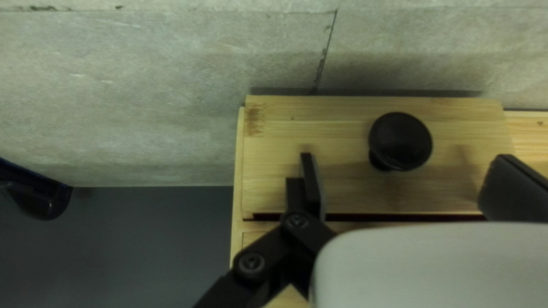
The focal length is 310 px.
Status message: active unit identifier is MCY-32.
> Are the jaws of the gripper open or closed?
The jaws of the gripper are open.
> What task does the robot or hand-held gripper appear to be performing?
The gripper appears to be reaching towards a wooden object, possibly to move the part with the knob.
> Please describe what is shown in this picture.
The picture shows a dark gripper above a light wooden object with a black knob, set against a grey wall-like surface.
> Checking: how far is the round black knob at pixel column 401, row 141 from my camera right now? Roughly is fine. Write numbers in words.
one hundred sixty millimetres
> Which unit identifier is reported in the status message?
The reported unit identifier is MCY-32.
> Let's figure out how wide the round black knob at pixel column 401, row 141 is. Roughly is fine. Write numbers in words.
thirty-two millimetres
